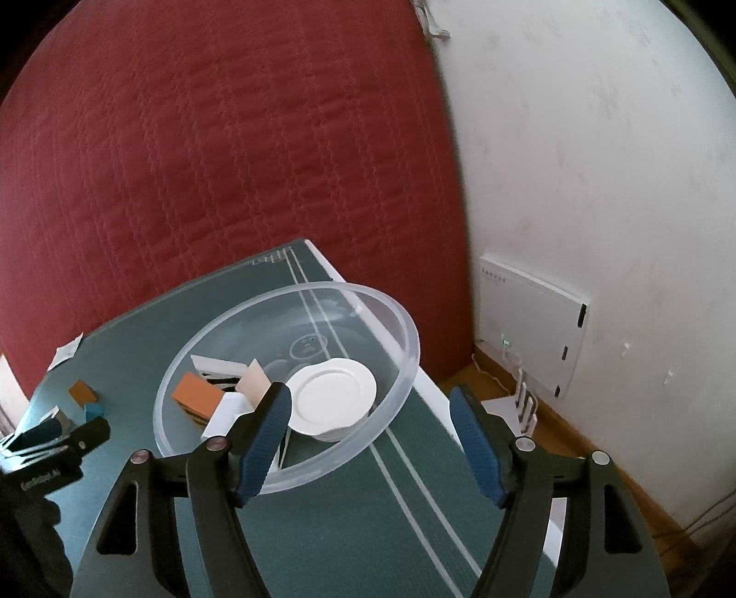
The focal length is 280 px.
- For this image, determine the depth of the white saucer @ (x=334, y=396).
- 180 mm
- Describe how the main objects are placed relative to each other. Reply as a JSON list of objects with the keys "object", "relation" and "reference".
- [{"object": "white round plate", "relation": "in", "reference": "clear bowl"}, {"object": "orange block", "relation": "in", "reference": "clear bowl"}, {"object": "clear bowl", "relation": "on", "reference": "table"}]
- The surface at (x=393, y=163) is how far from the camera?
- 674 mm
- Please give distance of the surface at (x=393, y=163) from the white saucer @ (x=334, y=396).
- 673 mm
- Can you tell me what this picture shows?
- Your gripper is over a dark green table holding a clear plastic bowl with a white plate and some blocks inside, with a red quilted cloth hanging behind it and a white wall to the right.
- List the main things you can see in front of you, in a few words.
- Clear bowl, white plate, blocks, table, red quilted cloth, white wall box
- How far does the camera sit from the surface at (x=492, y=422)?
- 81 mm
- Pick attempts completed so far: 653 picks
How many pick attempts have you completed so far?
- 653 picks
